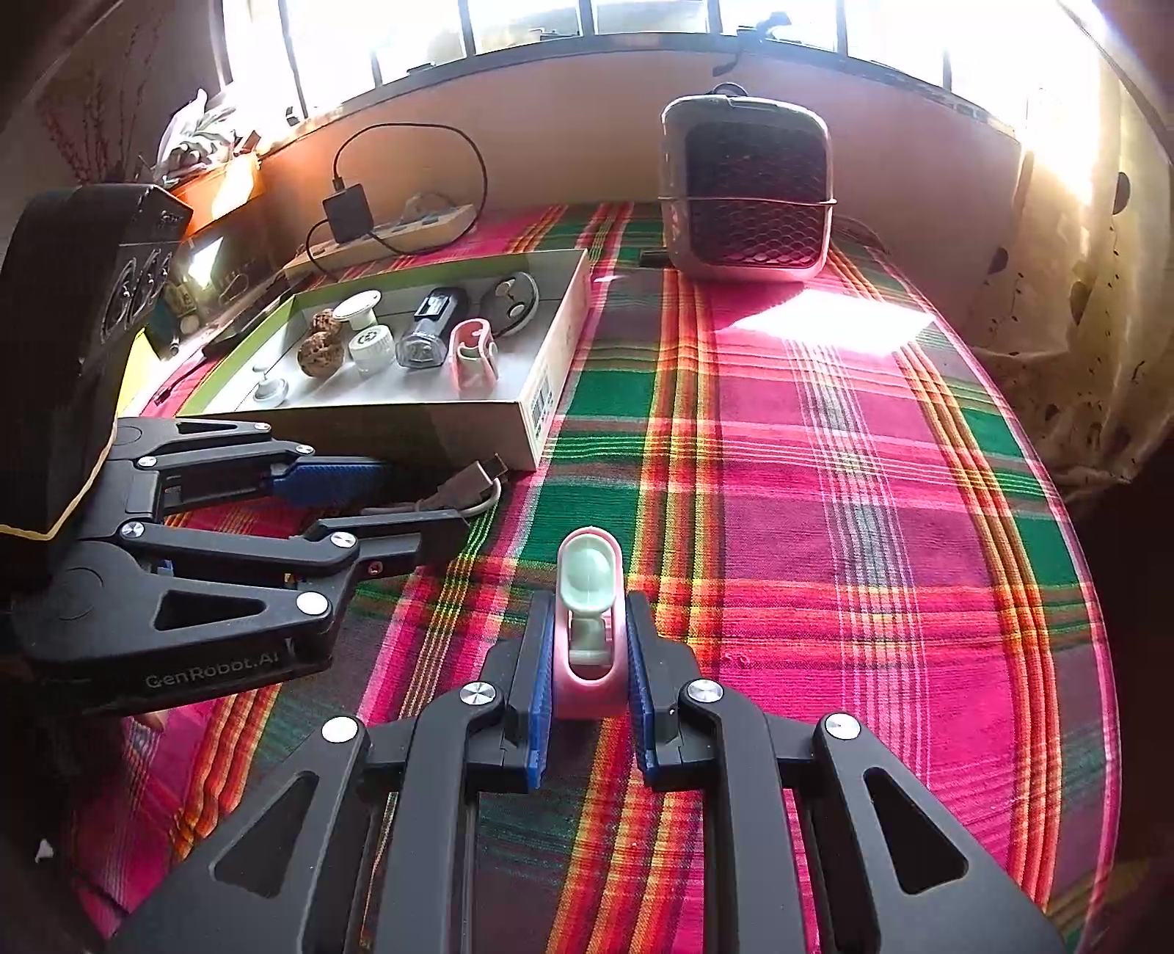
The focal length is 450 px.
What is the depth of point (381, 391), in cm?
22.7
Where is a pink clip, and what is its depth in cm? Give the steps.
Position in the image: (588, 577)
Edge pixels: (554, 623), (625, 623)
Size in the image = 625 - 554 = 71 px
Physical size ≈ 1.7 cm
Distance = focal length * physical size / size in the image = 450 * 1.7 / 71 = 10.8 cm
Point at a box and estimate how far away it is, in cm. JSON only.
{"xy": [405, 415], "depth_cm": 16.2}
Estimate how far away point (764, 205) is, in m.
0.22
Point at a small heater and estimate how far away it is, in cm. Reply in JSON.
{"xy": [748, 200], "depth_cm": 22.1}
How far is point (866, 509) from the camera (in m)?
0.15
